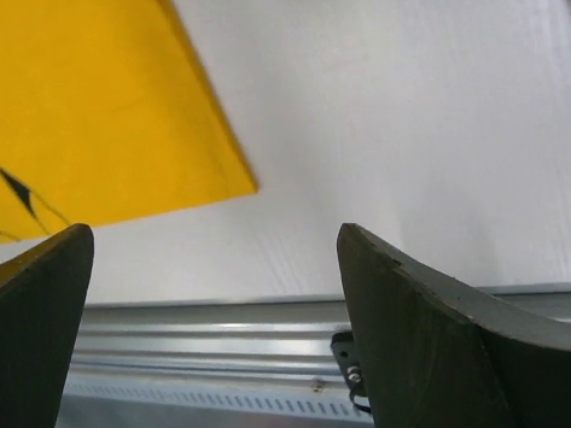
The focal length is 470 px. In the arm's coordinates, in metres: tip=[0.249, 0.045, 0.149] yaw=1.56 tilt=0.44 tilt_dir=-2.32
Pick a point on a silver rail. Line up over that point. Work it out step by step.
Silver rail: at (226, 356)
Spot straight below the gripper: (301, 73)
Offset right in the image ≈ -0.044 m
Offset up in the image ≈ -0.290 m
Image right, in the arm's axes = (cos(yaw), sin(yaw)) = (cos(1.56), sin(1.56)) = (0.011, 1.000)
Image up, in the arm's axes = (-sin(yaw), cos(yaw)) = (-1.000, 0.011)
Move = offset right × image right + offset up × image up = -0.044 × (0.011, 1.000) + (-0.290) × (-1.000, 0.011) = (0.290, -0.047) m
Target = tip + move = (0.249, 0.045) + (0.290, -0.047) = (0.539, -0.002) m
Distance to move = √(0.290² + (-0.047)²) = 0.294 m
Lined up already (within 0.02 m)? 0.294 ≥ 0.02, so no
